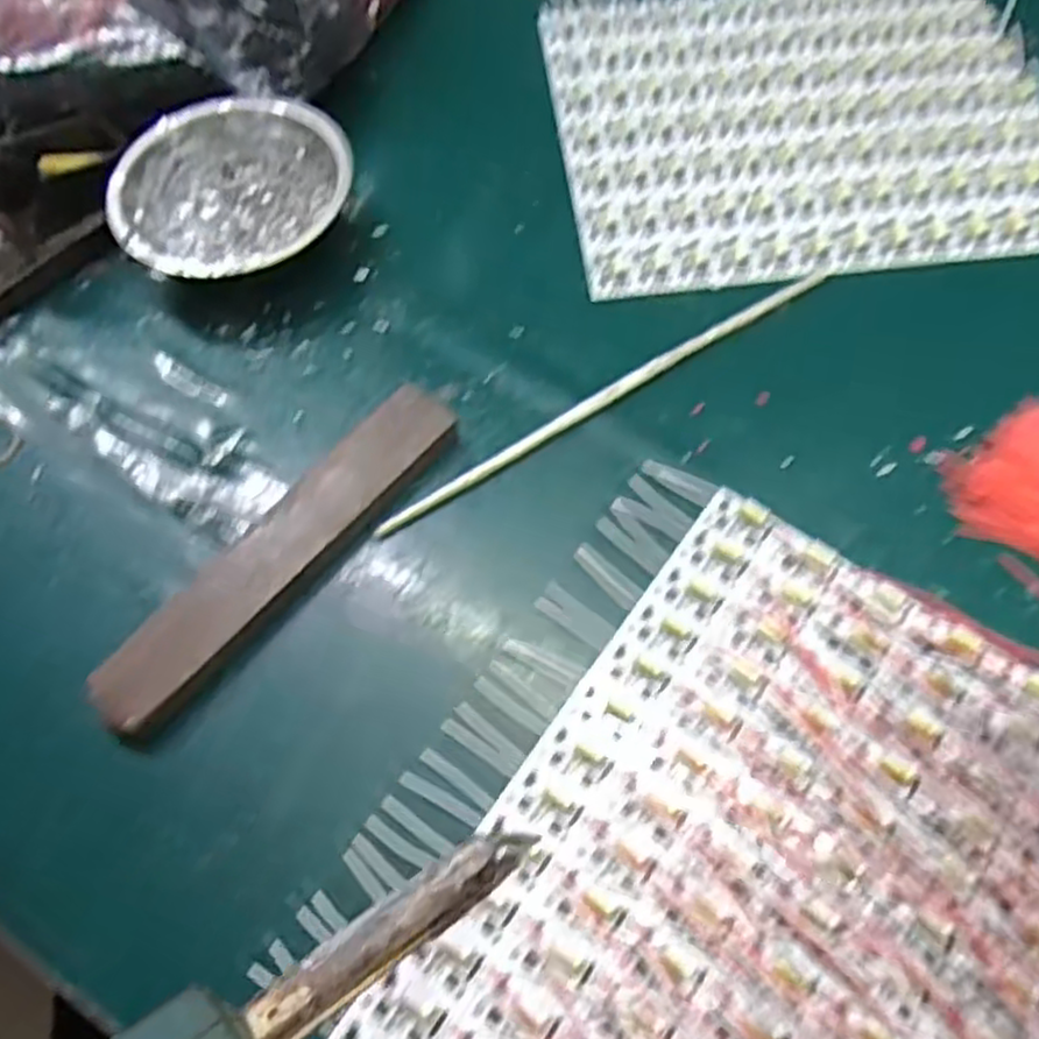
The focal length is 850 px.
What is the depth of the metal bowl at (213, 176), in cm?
46.9
